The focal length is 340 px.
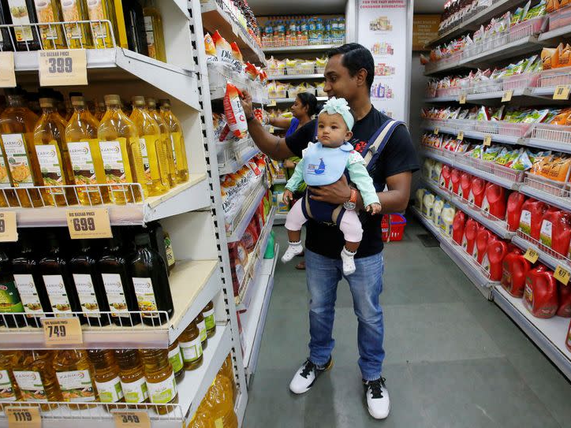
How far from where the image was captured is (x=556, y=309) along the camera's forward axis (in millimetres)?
2388

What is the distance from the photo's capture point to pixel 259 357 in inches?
91.5

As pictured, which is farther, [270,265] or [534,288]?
[270,265]

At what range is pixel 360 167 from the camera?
4.90 ft

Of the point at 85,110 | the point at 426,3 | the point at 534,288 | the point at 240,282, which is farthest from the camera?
the point at 426,3

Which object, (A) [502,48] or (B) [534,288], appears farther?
(A) [502,48]

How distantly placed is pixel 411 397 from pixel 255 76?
246 centimetres

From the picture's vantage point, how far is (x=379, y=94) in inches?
176

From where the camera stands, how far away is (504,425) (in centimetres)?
179

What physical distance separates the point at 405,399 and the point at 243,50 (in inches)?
115

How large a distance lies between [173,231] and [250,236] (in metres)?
0.95

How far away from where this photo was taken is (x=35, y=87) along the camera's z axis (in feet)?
4.66

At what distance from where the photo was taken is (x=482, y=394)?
1980mm

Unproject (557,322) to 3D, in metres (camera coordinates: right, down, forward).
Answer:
(1.80, 0.72, 2.34)

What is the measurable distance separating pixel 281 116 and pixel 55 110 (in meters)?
4.02

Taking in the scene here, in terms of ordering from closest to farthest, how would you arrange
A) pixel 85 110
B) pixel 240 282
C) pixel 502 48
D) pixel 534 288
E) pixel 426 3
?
pixel 85 110 → pixel 240 282 → pixel 534 288 → pixel 502 48 → pixel 426 3

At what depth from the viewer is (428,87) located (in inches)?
187

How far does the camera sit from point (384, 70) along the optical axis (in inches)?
174

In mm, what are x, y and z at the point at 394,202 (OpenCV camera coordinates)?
(478, -48, 1522)

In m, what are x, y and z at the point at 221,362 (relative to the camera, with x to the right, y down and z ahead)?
(-0.30, 0.70, 1.60)

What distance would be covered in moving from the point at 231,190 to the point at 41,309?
44.2 inches

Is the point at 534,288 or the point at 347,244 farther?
the point at 534,288

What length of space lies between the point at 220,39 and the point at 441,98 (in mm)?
3357
